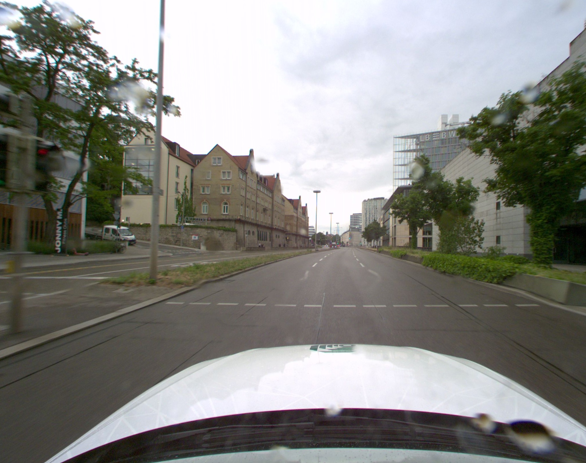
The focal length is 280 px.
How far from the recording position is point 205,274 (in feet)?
36.9

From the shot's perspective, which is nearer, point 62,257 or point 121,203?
point 62,257

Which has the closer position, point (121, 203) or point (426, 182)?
point (426, 182)

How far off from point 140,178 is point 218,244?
22470 mm

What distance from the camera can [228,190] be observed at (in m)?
58.7

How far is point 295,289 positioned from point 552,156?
12.2 metres

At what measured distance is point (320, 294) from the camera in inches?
308

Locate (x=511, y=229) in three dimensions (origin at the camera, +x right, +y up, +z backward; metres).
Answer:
(18.02, 0.19, -20.97)

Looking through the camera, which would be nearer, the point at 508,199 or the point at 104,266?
the point at 508,199

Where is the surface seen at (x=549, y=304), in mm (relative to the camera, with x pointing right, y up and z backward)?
(5804, -1627, -5587)

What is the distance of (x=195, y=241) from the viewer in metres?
46.0

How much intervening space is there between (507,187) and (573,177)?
11.6 feet

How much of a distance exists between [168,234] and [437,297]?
44.4 meters

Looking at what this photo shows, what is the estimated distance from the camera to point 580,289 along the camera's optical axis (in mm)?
5510

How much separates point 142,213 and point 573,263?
56.5 metres

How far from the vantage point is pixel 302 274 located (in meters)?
12.7

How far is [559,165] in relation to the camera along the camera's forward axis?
8.90 m

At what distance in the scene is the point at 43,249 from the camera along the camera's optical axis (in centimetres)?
2448

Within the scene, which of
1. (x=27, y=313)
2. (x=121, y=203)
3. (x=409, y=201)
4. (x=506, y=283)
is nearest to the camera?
(x=27, y=313)

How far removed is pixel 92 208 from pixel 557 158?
66416mm

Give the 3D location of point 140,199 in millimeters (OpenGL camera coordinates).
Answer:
(-25314, 5302, -51468)

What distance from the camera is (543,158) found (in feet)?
35.8

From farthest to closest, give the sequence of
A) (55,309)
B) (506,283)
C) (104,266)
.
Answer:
1. (104,266)
2. (506,283)
3. (55,309)
